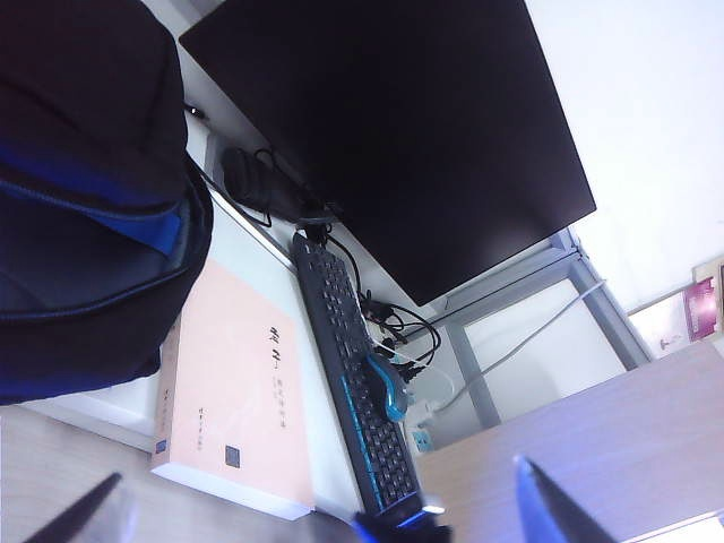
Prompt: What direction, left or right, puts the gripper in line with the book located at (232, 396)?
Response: left

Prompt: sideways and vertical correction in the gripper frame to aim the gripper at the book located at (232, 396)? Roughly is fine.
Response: 11 centimetres to the left and 21 centimetres down

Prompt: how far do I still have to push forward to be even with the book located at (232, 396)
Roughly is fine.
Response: ~25 centimetres

